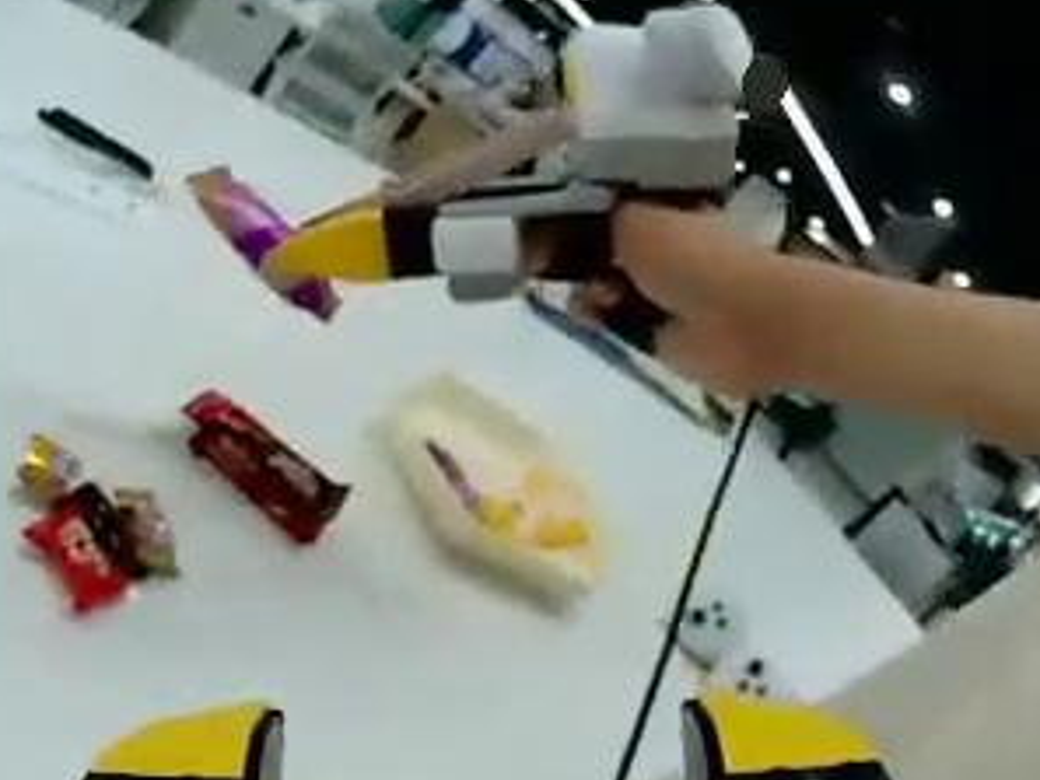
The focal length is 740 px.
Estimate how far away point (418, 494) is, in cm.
48.6
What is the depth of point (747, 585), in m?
0.81
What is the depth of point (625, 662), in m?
0.49
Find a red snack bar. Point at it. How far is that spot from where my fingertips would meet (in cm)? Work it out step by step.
Where the fingertips would meet: pixel (455, 644), depth ≈ 12.4 cm
Red snack bar: pixel (232, 438), depth ≈ 36.8 cm
Forward = object depth − fingertip depth = 36.8 − 12.4 = 24.4 cm
Right of the fingertips ≈ -11.9 cm
Down from the fingertips ≈ -0.9 cm
Distance = √(forward² + right² + down²) = √(24.4² + (-11.9)² + (-0.9)²) = 27.2 cm
